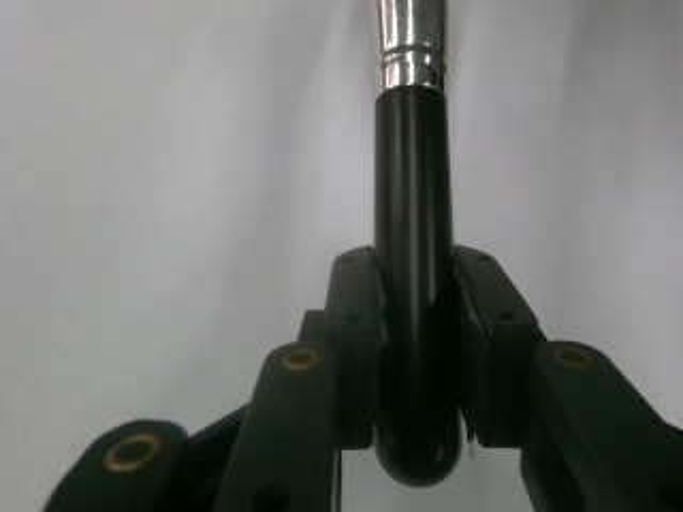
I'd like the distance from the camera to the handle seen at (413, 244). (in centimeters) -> It's about 8.7 cm away.
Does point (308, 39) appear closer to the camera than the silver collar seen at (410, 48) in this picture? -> no
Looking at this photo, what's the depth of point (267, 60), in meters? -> I'd say 0.177 m.
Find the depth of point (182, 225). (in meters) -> Roughly 0.152 m from the viewpoint.
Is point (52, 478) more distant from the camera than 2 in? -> yes
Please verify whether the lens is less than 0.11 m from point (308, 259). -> no
